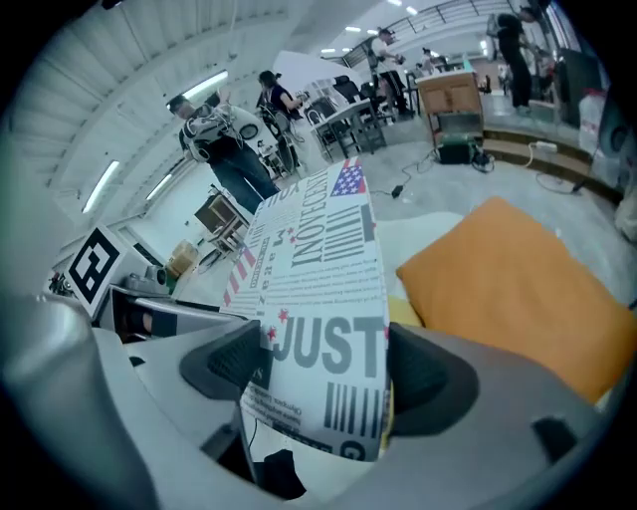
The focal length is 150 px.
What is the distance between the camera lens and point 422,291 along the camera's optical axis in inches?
11.32

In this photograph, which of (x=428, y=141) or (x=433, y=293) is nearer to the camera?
(x=433, y=293)

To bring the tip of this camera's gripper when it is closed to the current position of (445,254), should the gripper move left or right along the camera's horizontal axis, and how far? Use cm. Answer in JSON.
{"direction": "right", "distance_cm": 29.4}

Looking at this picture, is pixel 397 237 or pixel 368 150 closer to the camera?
pixel 397 237

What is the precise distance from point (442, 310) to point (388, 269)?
0.21 m

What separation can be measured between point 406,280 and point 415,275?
3.6 centimetres

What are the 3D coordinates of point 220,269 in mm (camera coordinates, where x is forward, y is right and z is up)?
(1831, -1323, -232)

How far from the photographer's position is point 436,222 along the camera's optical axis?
40.0 cm

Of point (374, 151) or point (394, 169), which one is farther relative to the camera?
point (374, 151)

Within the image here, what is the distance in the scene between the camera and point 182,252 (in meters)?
3.51

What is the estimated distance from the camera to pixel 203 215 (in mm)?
1624

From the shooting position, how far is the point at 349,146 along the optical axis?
2337mm

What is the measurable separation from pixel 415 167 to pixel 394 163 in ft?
1.01

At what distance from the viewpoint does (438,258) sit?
0.29 metres

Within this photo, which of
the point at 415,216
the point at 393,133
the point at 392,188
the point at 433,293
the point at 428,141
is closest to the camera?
the point at 433,293

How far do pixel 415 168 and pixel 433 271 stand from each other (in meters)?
1.26

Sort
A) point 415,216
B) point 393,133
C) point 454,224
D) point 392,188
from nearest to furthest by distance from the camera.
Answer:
point 454,224
point 415,216
point 392,188
point 393,133

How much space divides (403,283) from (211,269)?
257.1cm

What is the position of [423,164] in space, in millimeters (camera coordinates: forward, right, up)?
(1065, 934, 776)

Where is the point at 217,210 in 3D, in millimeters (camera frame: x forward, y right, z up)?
(1517, -1158, 480)

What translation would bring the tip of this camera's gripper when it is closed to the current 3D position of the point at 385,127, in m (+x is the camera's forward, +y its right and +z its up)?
(1.622, 1.002, 1.899)

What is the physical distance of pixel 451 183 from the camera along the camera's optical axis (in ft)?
2.48

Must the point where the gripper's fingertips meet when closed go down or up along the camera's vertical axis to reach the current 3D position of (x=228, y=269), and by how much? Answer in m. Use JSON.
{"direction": "down", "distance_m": 0.153}

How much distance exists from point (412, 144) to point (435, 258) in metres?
2.07

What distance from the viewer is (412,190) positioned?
0.91 m

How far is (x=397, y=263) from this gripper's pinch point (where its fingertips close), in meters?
0.40

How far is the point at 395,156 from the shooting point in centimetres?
145.6
